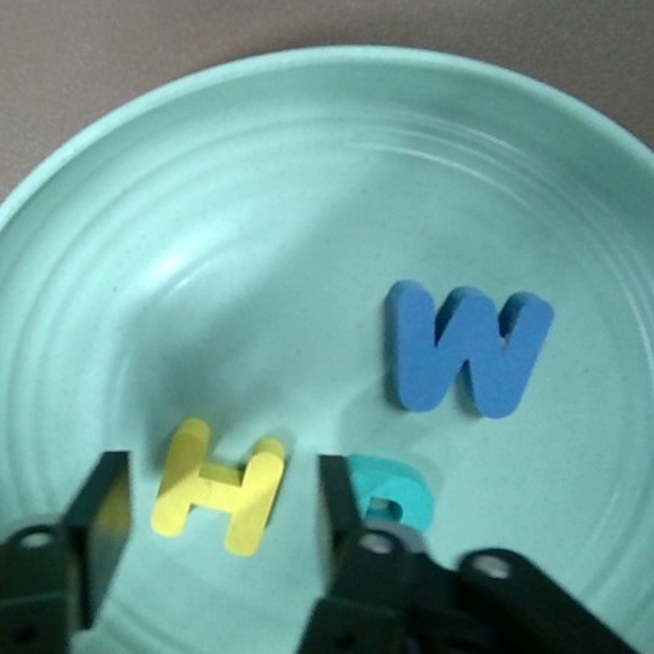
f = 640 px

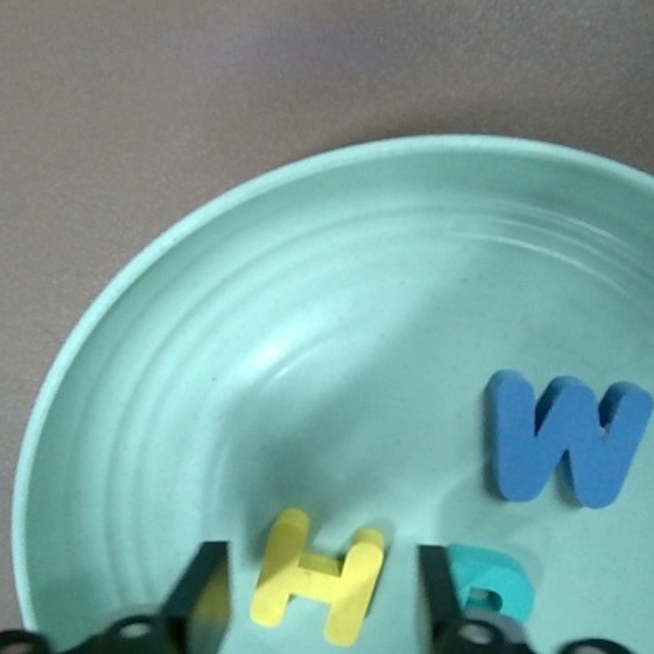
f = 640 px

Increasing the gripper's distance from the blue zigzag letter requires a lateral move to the left.
